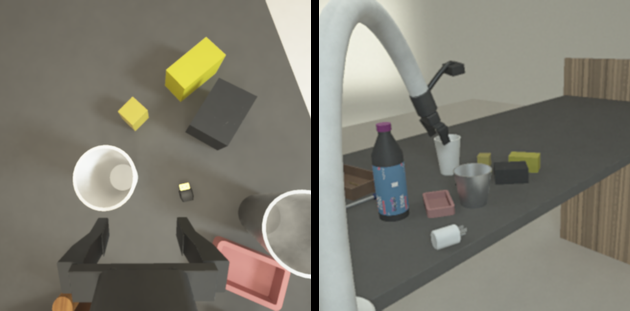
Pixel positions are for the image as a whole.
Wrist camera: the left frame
Query: Robot, how far forward along the approach axis is the block located at (133, 113) from your fingertips? Measure in millimeters. Roughly is fine.
Result: 126
Query: Which of the cup located at (104, 177) and the tray located at (254, 274) sits nearer to my fingertips?
Result: cup
Query: right shift needed to reach the plug located at (186, 192)?
Result: yes
Query: How far across, left or right, is the cylinder located at (64, 303) from the jaws? Measure in millimeters. Roughly is fine. Positive means left.
Result: +100
Query: Gripper aimed at the block located at (133, 113), within 40 mm?
Result: no
Query: The plug located at (186, 192): how far in front of the fingers, along the direction the hand points? Measure in millimeters. Roughly is fine.
Result: 98
